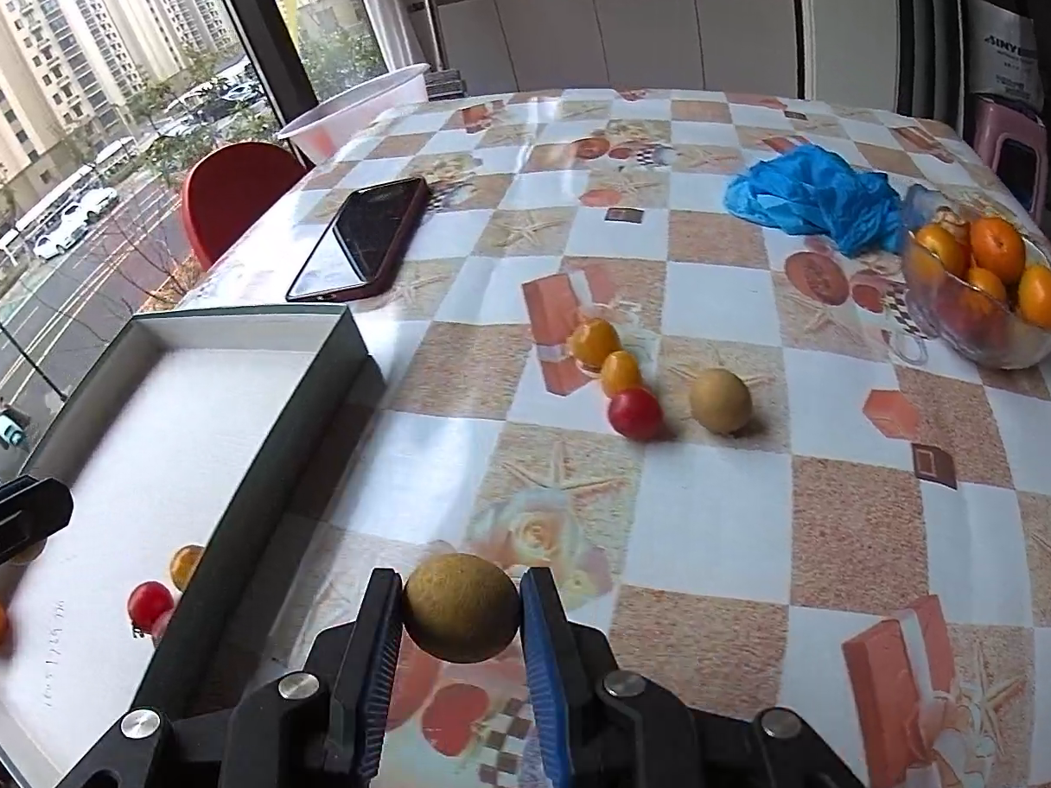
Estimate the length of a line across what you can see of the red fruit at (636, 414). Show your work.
True span ≈ 2.3 cm
Edge pixels: (616, 394), (656, 434)
Span in the image = sqrt((656 - 616)^2 + (434 - 394)^2) = 57 px
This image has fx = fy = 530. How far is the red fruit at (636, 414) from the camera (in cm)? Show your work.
Depth = focal length * true span / span in the image = 530 * 2.3 / 57 = 21.4 cm
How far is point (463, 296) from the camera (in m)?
0.30
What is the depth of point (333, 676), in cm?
7.8
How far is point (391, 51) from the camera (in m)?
1.31
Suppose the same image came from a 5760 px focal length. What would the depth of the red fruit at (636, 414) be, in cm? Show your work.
Depth = focal length * true span / span in the image = 5760 * 2.3 / 57 = 232.4 cm
